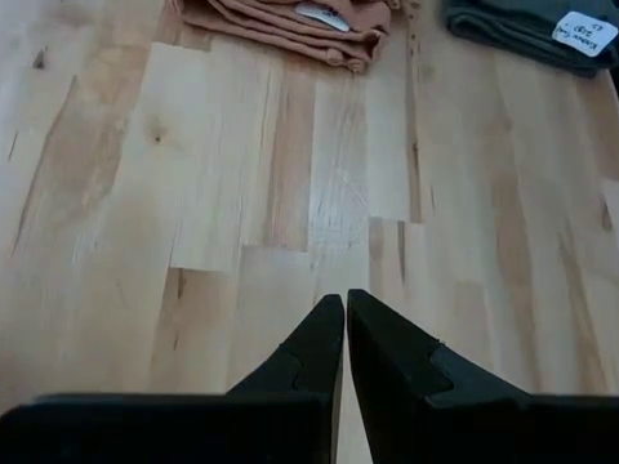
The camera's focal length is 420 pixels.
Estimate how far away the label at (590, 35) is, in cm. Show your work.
True size: about 5.3 cm
Opposite edges: (560, 20), (607, 44)
Size in the image = sqrt((607 - 560)^2 + (44 - 20)^2) = 53 px
Distance from the camera = focal length * true size / size in the image = 420 * 5.3 / 53 = 42.0 cm
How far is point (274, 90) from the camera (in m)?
0.330
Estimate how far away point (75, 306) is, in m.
0.238
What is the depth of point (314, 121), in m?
0.327
